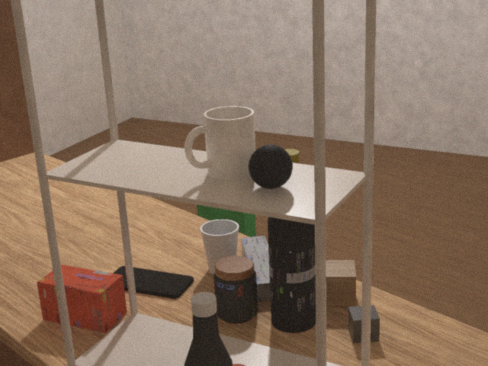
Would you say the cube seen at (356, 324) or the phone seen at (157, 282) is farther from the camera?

the phone

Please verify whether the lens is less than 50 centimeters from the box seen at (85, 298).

nope

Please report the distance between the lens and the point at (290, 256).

roughly 118 centimeters

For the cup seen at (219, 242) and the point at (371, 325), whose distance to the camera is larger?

the cup seen at (219, 242)

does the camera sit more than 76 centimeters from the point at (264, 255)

yep

